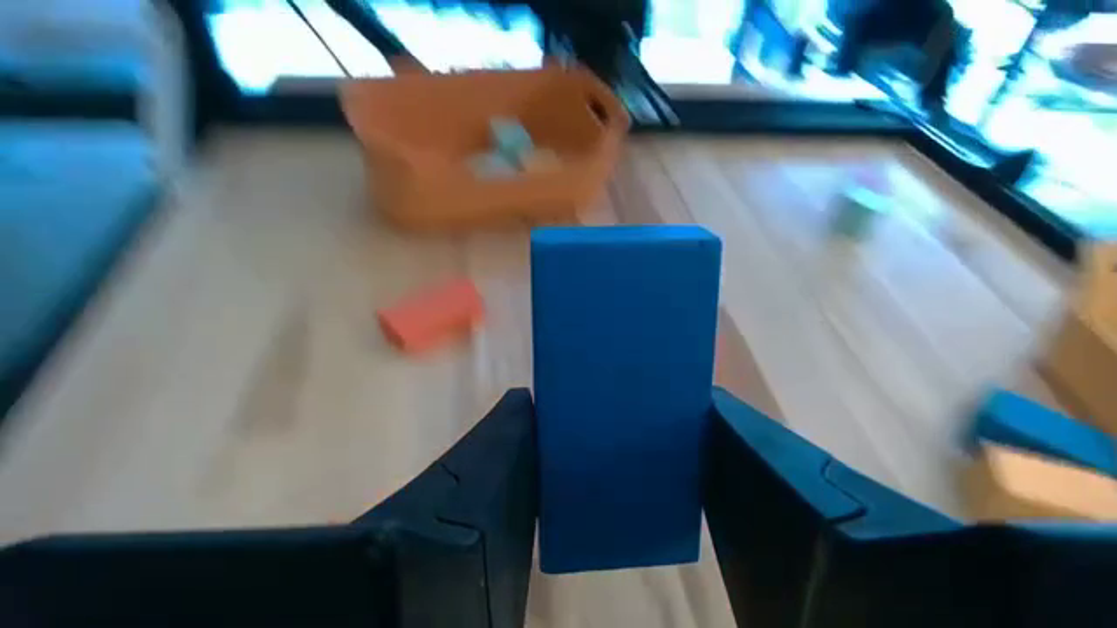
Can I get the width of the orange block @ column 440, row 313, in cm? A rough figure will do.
3 cm

